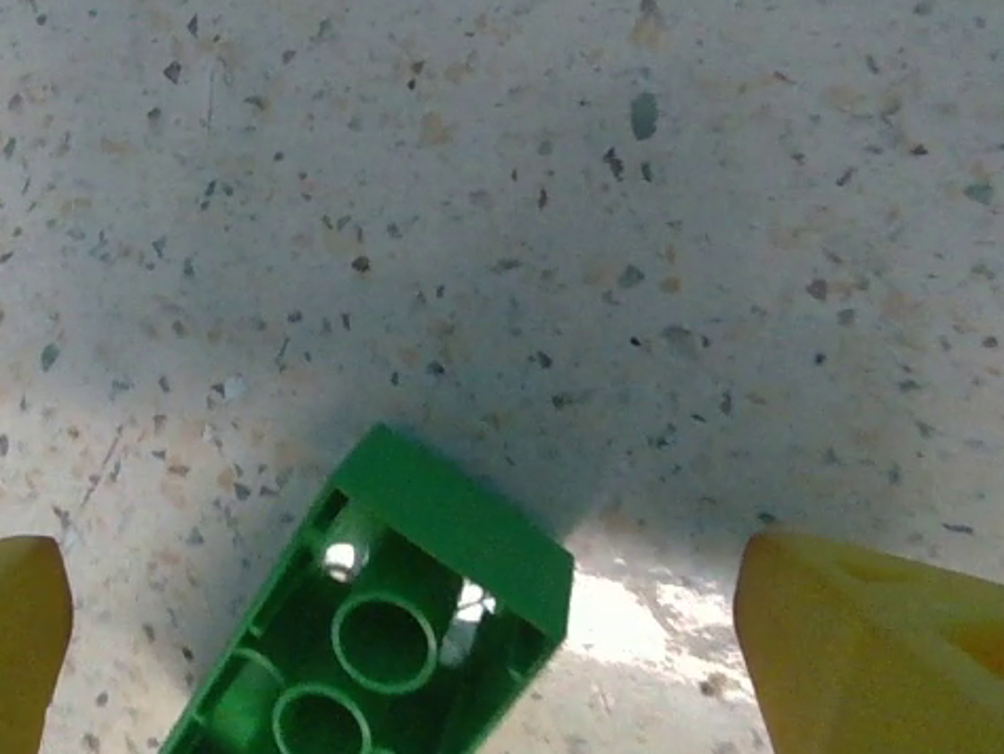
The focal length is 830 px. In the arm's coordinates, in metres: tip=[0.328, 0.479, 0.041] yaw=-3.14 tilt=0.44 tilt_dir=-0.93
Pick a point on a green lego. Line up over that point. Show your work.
Green lego: at (411, 611)
Spot straight below the gripper: (410, 562)
Gap right in the image ≈ 0.000 m
Gap up in the image ≈ -0.005 m
Image right, in the arm's axes = (cos(yaw), sin(yaw)) = (cos(-3.14), sin(-3.14)) = (-1.000, -0.002)
Image up, in the arm's axes = (-sin(yaw), cos(yaw)) = (0.002, -1.000)
Move = gap right × image right + gap up × image up = 0.000 × (-1.000, -0.002) + (-0.005) × (0.002, -1.000) = (0.000, 0.005) m
New position = tip + move = (0.328, 0.479) + (0.000, 0.005) = (0.328, 0.484) m
Length of the move = √(0.000² + 0.005²) = 0.005 m
Lined up before moving (within 0.02 m)? 0.005 < 0.02, so yes
